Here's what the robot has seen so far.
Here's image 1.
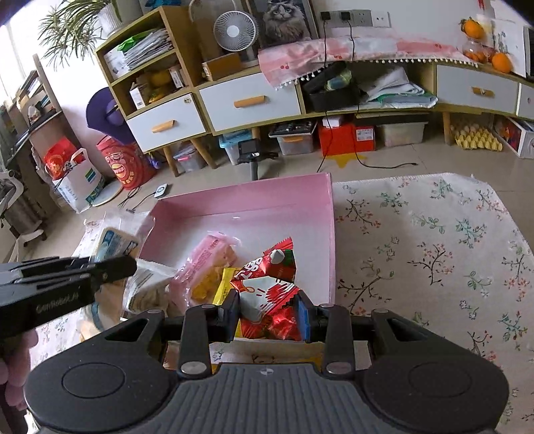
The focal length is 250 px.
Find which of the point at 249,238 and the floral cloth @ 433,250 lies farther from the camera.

The point at 249,238 is further.

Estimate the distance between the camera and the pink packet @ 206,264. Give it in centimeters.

Roughly 24.6 cm.

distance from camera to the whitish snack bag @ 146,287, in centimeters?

The whitish snack bag @ 146,287 sits about 22.4 cm away.

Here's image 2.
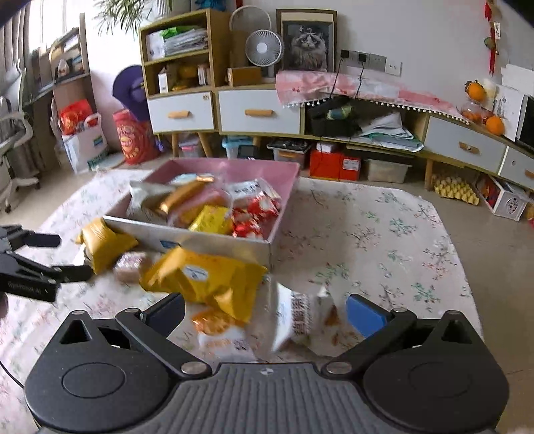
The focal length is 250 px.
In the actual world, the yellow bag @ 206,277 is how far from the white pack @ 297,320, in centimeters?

8.9 cm

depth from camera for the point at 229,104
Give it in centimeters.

Estimated at 95.7 cm.

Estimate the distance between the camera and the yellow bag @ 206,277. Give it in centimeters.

About 21.8 cm.

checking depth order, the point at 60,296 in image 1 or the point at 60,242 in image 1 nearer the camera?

The point at 60,296 in image 1 sits closer.

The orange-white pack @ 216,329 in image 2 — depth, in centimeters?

The depth is 20.7 cm.

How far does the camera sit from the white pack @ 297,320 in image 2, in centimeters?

Approximately 18.6 cm.

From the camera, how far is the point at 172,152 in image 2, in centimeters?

I'd estimate 134.7 cm.

